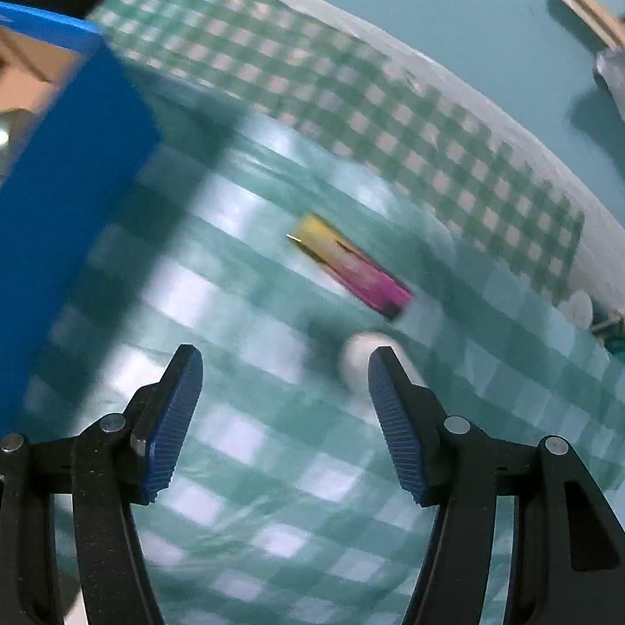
required jaw opening for the pink-yellow lighter:
0.02m
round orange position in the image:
Not in this picture
